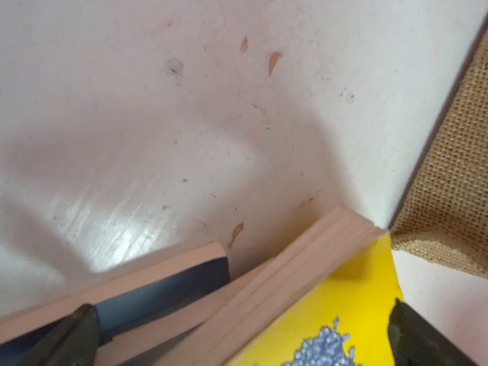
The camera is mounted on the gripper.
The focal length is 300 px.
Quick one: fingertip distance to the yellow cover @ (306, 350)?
0.025 m
